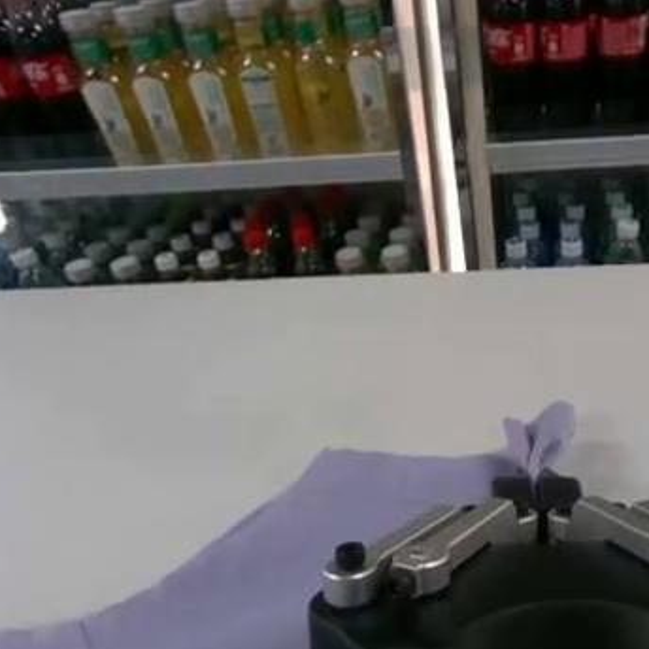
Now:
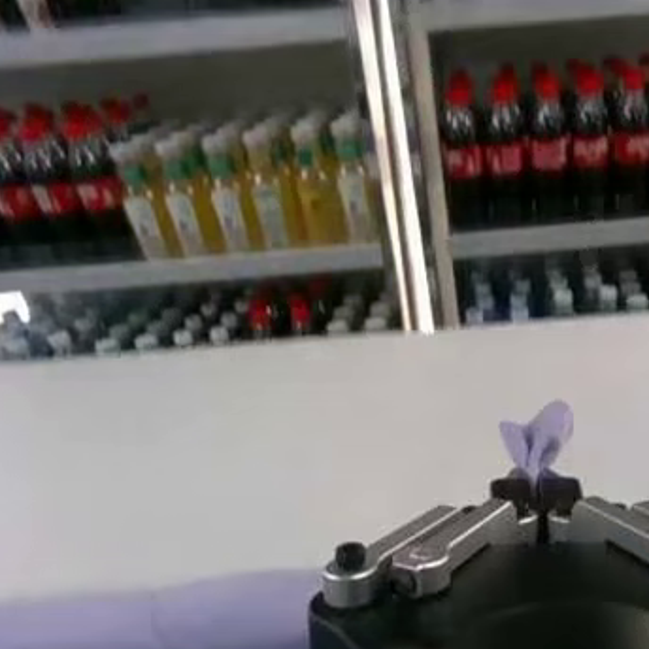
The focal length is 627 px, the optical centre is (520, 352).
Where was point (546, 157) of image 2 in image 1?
[618, 40]
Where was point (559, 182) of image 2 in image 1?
[633, 74]
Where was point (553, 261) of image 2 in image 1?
[615, 182]
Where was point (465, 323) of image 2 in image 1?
[503, 259]
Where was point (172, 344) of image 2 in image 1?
[154, 270]
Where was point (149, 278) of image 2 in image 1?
[120, 186]
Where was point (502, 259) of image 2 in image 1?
[553, 176]
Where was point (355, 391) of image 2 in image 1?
[331, 385]
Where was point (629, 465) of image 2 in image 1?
out of view
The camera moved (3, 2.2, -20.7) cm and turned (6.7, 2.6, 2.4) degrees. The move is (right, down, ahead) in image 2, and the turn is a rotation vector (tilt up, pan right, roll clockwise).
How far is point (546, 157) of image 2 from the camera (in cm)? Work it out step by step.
Same point in image 1: (618, 40)
Lens distortion: small
Without the rotation = (618, 40) rotated by (-6.7, -2.6, -2.4) degrees = (574, 125)
Disparity in y = 125 - 157 = -32 px
Pixels from centre = 125 - 352 = -227 px
Depth = (focal length * move down - pixels from centre * move ahead) / disparity = (627 * 2.2 - (-227) * (-20.7)) / (-32) = (1379.4 - 4698.9) / (-32) = -3319.5 / (-32) = 103.7 cm
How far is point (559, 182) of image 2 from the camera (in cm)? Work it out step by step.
Same point in image 1: (633, 74)
Lens distortion: small
Without the rotation = (633, 74) rotated by (-6.7, -2.6, -2.4) degrees = (590, 156)
Disparity in x = 590 - 559 = 31 px
Pixels from centre = 590 - 520 = 70 px
Depth = (focal length * move right - pixels from centre * move ahead) / disparity = (627 * 3 - 70 * (-20.7)) / 31 = (1881 - (-1449)) / 31 = 3330 / 31 = 107.4 cm
